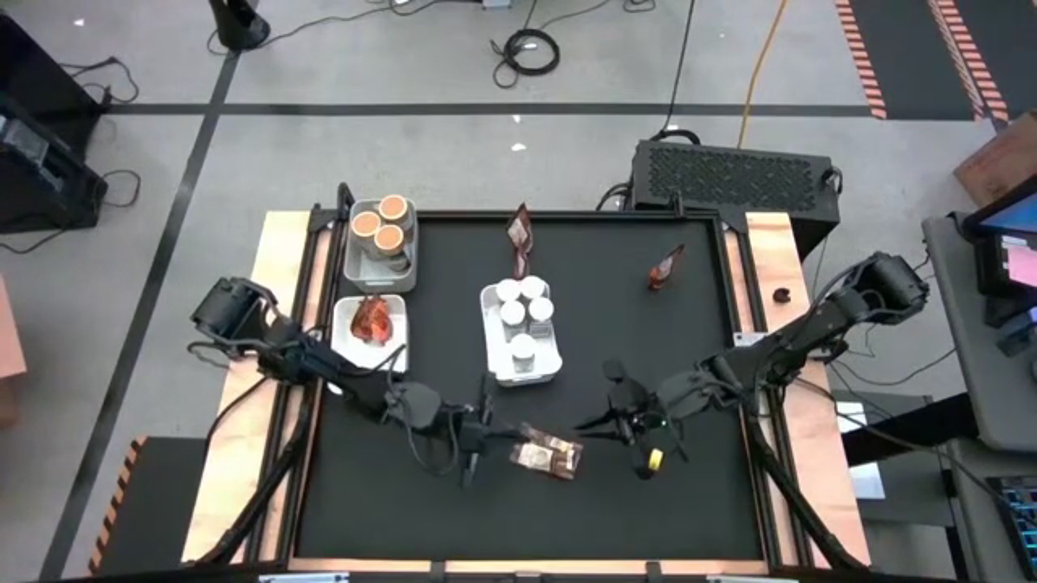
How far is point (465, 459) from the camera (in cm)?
80.6
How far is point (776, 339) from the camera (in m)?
0.724
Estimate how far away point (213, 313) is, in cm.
66.3
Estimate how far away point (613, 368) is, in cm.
84.0
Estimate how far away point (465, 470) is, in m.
0.780
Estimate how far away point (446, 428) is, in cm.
78.1
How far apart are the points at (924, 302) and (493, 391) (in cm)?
60.1
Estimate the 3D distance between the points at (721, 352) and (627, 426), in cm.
18.2
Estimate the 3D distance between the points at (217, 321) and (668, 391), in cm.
60.2
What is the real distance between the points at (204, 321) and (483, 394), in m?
0.388
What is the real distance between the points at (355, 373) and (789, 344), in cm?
61.9
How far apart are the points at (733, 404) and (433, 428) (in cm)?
44.0
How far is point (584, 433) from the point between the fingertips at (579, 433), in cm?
1.3
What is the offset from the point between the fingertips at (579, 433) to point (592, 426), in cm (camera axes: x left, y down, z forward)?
-2.0, -1.3, -0.9
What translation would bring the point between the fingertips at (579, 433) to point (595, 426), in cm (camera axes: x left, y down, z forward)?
-2.5, -1.2, -0.7
